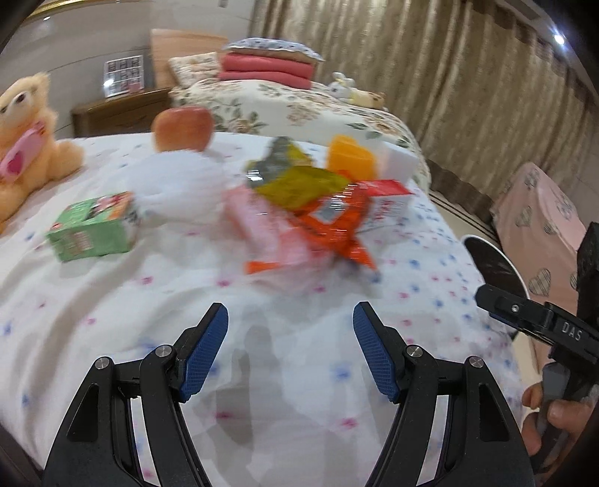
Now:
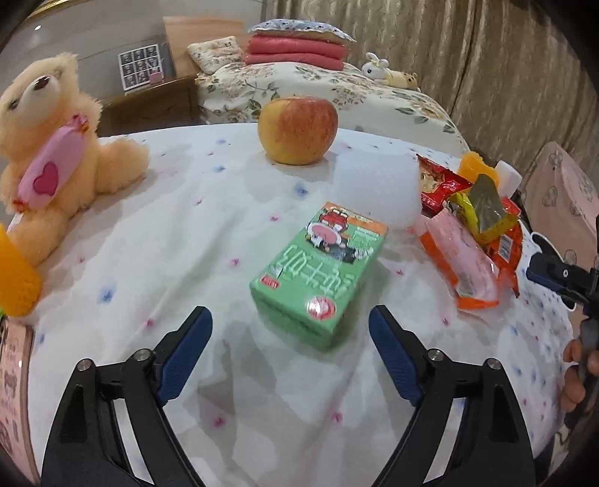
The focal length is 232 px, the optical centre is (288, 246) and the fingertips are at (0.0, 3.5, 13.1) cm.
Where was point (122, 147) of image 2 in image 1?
[65, 148]
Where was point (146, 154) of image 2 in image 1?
[81, 154]
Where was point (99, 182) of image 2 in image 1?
[50, 171]
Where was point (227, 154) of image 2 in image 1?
[134, 156]
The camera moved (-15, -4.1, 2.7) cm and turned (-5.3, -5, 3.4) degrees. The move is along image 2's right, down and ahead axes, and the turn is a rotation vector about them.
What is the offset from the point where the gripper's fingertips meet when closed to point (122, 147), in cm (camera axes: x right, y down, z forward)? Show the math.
Same point in image 1: (65, 148)
Lens distortion: too large to triangulate
Depth ≈ 19.2 cm
Right of the camera ≈ -18.5 cm
Down from the camera ≈ -11.0 cm
Offset = (right, down, depth) − fingertips = (-18.5, -11.0, 19.2) − (0.0, 3.5, 13.1) = (-18.5, -14.5, 6.1) cm
Would closing now pinch that exact spot? no
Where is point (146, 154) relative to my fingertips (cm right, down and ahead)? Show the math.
Same point in image 1: (81, 154)
Lens distortion: too large to triangulate
Depth ≈ 21.8 cm
Right of the camera ≈ -16.7 cm
Down from the camera ≈ -10.7 cm
Offset = (right, down, depth) − fingertips = (-16.7, -10.7, 21.8) − (0.0, 3.5, 13.1) = (-16.7, -14.2, 8.7) cm
Would closing now pinch that exact spot? no
